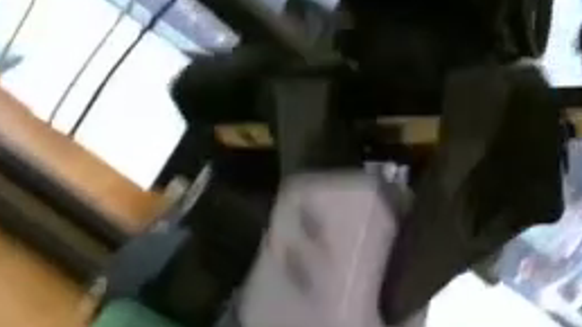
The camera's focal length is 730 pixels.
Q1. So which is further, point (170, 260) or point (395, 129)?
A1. point (170, 260)

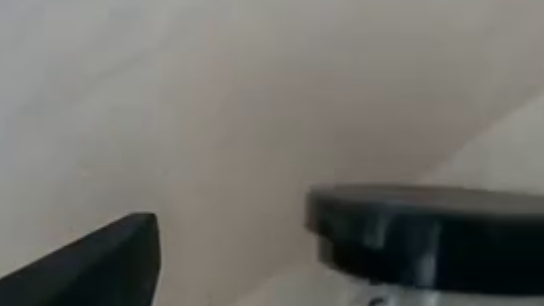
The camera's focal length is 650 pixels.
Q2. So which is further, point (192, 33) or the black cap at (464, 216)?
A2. point (192, 33)

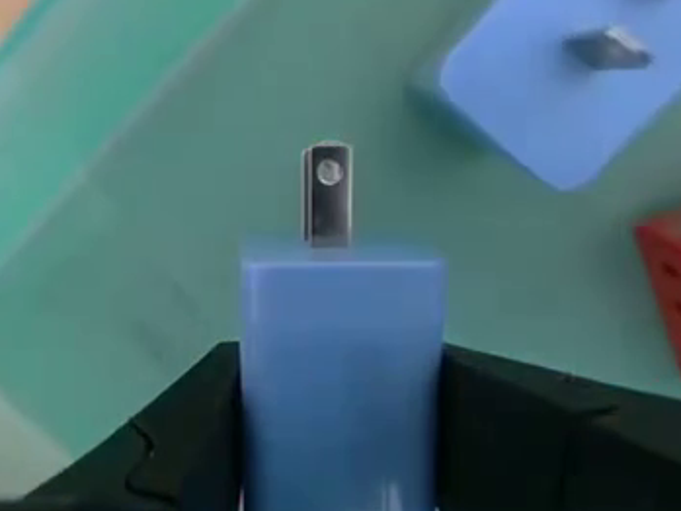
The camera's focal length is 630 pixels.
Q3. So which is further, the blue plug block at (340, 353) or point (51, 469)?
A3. point (51, 469)

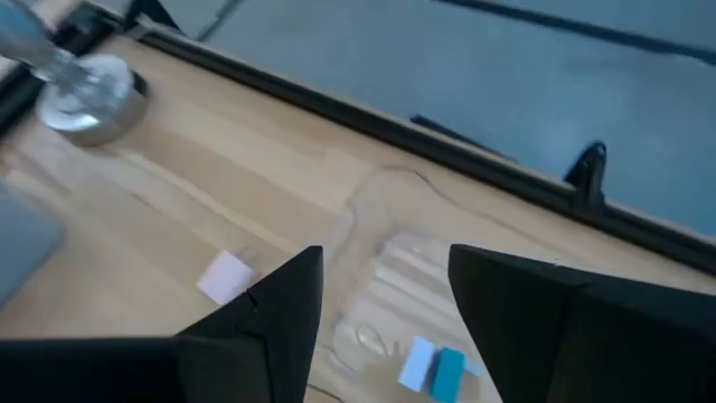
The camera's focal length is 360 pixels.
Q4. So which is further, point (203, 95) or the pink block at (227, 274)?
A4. point (203, 95)

